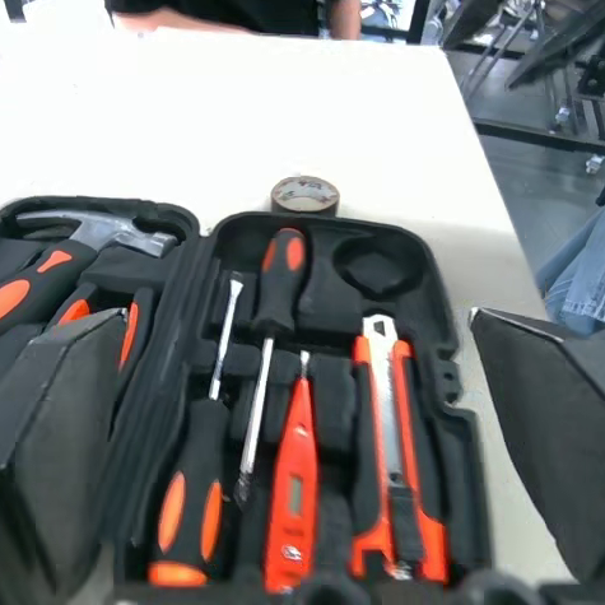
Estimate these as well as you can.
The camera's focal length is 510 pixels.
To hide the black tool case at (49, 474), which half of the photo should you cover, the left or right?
left

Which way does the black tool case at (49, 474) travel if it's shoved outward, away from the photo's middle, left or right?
left

